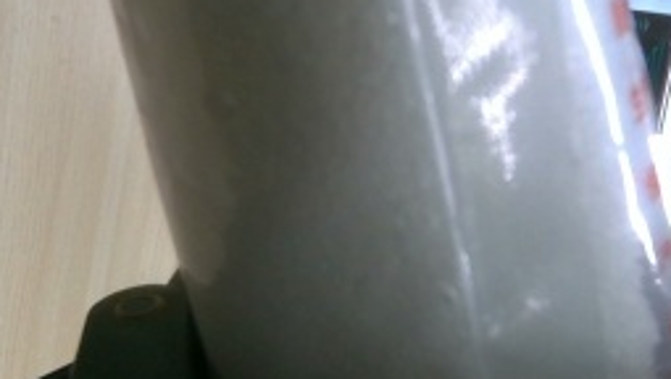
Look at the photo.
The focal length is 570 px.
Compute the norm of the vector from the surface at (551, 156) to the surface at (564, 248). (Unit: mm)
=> about 11 millimetres
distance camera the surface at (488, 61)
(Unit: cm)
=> about 5.9 centimetres
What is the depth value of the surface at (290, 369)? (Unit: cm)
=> about 6.6 centimetres
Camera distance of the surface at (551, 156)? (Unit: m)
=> about 0.062 metres
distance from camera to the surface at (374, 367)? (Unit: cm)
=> about 6.4 centimetres
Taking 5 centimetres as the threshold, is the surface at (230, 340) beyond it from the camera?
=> yep
